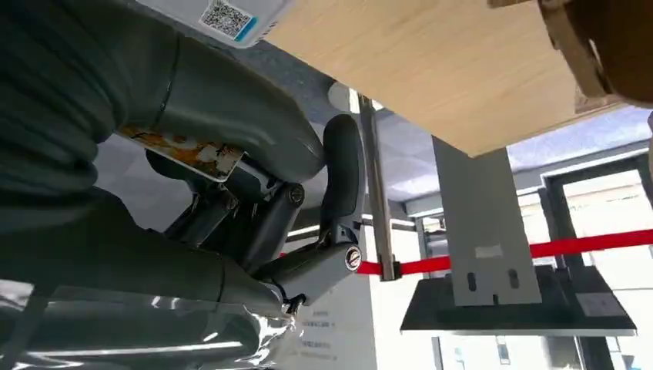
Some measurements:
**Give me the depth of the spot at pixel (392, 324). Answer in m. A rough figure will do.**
~2.75 m

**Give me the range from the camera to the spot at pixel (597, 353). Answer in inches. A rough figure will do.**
~98 in

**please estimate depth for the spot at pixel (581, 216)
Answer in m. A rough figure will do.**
~2.65 m

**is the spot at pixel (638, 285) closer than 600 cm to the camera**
yes

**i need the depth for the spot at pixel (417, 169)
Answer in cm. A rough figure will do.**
~255 cm

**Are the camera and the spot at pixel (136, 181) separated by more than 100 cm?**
yes

